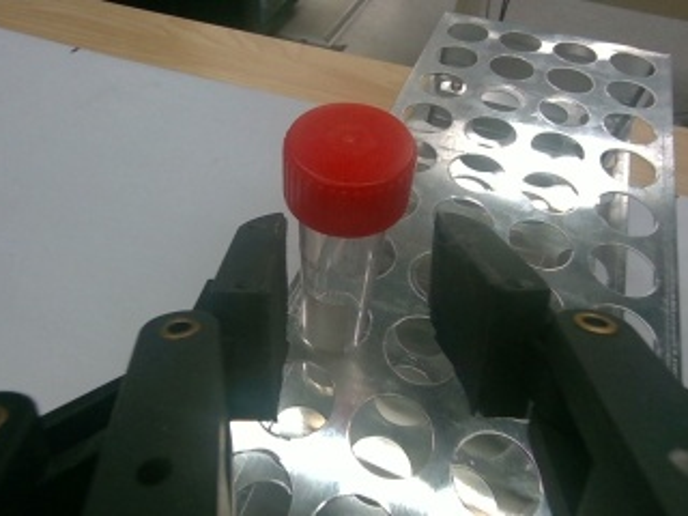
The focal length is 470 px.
From where the picture was taken, point (476, 175) is about 16 cm away.
Looking through the camera, the metal rack at (557, 138) is about 17 cm away.
The z-distance from the camera to the red cap at (349, 170) is 7 cm.
The range from the camera to point (179, 287) is 21 cm.
The real-world distance between the red cap at (349, 170) and the metal rack at (557, 138) is approximately 13 cm.
Point (542, 364) sits 8 cm from the camera.
